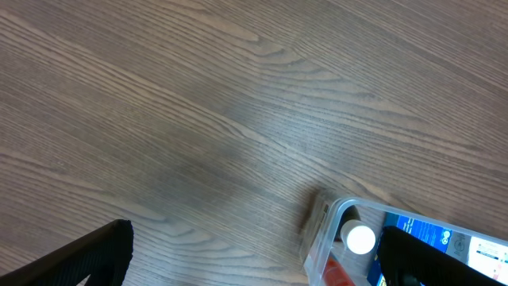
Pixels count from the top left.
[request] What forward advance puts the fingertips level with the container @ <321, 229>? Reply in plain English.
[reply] The container @ <321, 229> is 14.7 centimetres ahead.
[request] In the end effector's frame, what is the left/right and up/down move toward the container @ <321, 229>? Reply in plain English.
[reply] Move the gripper 7.5 centimetres to the right and 14.2 centimetres down.
